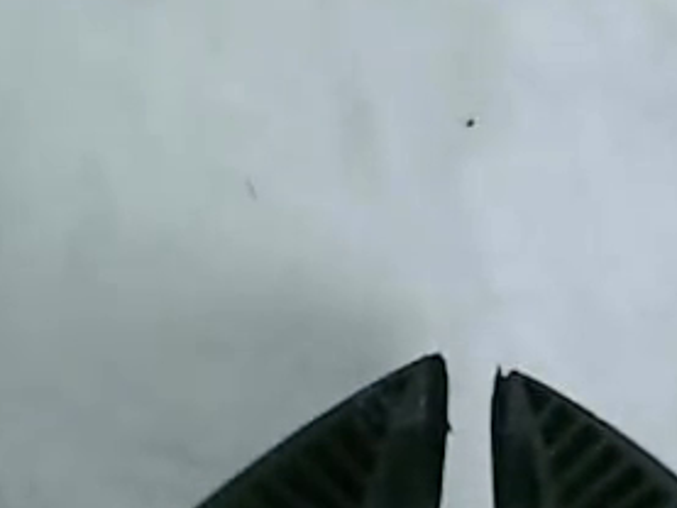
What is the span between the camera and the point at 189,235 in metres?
0.18

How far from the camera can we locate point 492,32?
0.18m

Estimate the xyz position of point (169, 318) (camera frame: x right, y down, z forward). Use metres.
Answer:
(-0.027, 0.010, 0.184)

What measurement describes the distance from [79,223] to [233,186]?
0.96 inches

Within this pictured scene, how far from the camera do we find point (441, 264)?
0.18 meters

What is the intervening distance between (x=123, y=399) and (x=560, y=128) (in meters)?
0.08

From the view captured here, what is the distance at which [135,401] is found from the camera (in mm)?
183

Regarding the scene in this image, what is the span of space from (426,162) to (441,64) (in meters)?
0.02

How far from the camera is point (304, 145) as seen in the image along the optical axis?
0.18m

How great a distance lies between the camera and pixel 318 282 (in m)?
0.18

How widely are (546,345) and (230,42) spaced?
2.81 inches

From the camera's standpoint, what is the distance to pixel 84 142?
0.19 m

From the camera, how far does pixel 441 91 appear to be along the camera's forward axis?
183mm

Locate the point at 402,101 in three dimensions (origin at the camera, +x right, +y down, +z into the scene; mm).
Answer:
(10, -25, 183)

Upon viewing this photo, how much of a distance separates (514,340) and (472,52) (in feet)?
0.16

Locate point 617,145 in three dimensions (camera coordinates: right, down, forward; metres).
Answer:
(0.046, -0.018, 0.180)

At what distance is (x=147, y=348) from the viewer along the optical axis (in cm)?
18.4

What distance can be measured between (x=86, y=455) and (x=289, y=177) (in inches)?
2.14
